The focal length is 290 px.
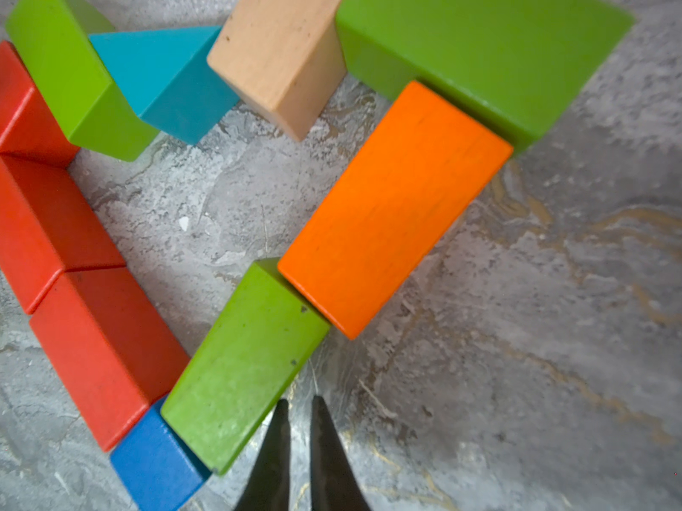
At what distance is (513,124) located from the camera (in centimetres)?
7.4

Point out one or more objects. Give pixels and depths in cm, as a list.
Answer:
- green brick (242, 366): 8.6 cm

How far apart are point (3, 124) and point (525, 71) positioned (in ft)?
0.61

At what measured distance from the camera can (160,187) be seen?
121 millimetres

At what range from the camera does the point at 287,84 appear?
81 mm

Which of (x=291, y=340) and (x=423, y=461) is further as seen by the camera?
(x=423, y=461)

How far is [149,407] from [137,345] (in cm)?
2.4

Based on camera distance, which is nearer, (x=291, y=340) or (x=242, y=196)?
(x=291, y=340)

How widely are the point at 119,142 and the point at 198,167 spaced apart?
0.03 meters

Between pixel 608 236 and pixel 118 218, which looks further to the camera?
pixel 118 218

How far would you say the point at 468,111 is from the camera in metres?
0.08

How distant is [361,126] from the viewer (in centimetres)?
10.7

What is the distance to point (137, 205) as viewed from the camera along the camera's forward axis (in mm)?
123

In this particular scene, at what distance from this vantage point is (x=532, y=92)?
72 mm

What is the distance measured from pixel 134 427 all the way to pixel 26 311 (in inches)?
2.65

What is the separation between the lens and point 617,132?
3.78 inches

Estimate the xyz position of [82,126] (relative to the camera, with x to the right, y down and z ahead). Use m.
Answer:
(-0.097, -0.045, 0.094)

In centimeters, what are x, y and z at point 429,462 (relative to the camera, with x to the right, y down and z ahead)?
(3.0, 6.8, 10.7)
